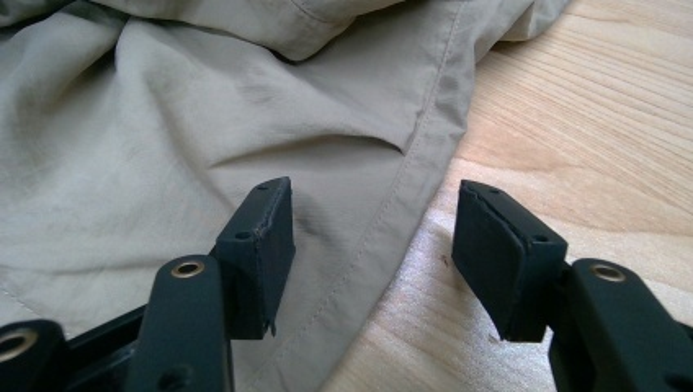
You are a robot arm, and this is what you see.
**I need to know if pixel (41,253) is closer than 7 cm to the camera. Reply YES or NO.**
NO

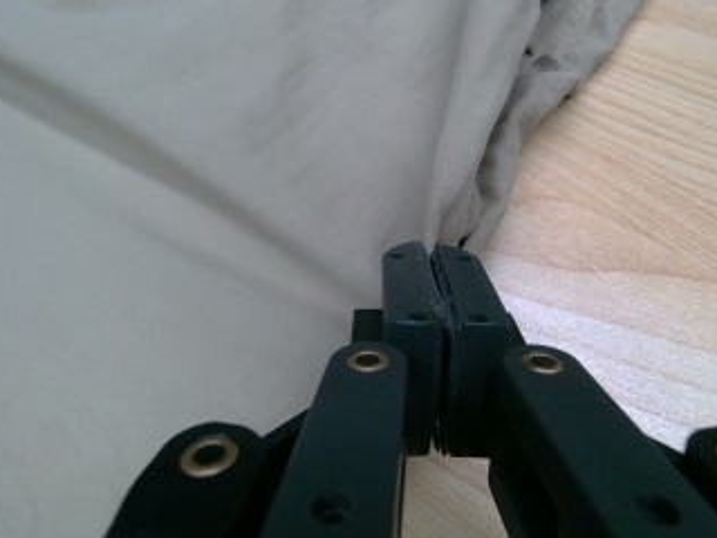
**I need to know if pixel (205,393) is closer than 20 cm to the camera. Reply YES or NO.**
YES

